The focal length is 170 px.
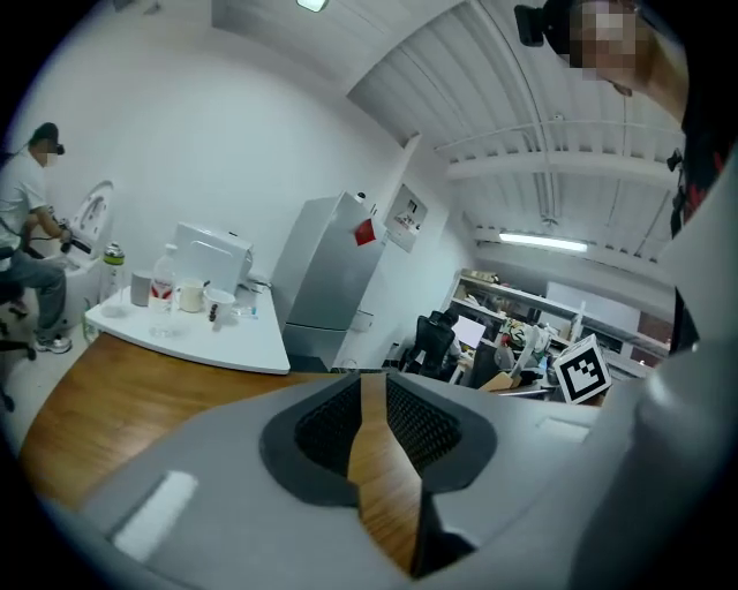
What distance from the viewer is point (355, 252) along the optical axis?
1.142m

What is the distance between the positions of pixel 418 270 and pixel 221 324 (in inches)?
80.23

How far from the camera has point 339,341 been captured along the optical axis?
132.9 cm

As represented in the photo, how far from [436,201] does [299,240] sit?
70.48 inches

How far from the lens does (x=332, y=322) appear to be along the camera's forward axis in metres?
1.214

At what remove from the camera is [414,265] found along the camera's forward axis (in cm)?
208.3

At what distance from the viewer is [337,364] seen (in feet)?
5.878

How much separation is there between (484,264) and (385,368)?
2.976 m

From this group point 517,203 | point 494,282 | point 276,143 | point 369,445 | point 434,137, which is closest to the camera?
point 369,445

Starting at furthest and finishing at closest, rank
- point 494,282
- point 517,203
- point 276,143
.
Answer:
point 494,282 → point 517,203 → point 276,143

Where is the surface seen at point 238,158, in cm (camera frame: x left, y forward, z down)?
(97.6, 90.7, -99.1)

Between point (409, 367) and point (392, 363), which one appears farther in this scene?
point (392, 363)

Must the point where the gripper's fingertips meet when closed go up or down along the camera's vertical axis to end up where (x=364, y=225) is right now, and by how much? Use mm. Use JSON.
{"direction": "up", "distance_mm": 500}

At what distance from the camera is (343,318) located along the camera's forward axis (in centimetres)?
127.2

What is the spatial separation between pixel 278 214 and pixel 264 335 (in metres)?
1.065

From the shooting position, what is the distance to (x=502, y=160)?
136.5 centimetres

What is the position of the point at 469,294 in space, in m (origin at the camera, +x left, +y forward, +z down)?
(-1.873, 3.030, 0.038)

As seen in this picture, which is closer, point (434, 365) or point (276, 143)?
point (276, 143)

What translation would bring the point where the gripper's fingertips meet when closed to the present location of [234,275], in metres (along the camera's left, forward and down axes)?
(0.549, 0.481, -0.119)

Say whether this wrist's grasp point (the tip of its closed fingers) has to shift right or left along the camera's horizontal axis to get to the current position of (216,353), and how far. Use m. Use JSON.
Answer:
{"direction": "left", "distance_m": 0.420}

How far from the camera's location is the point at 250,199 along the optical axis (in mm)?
1069

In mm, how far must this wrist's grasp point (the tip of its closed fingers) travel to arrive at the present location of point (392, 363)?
2538

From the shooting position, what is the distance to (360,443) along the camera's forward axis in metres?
0.339

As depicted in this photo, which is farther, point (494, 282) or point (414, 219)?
point (494, 282)

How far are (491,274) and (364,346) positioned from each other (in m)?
2.375

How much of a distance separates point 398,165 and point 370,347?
2.124m

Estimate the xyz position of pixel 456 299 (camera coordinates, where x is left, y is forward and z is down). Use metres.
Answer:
(-1.512, 2.901, 0.117)
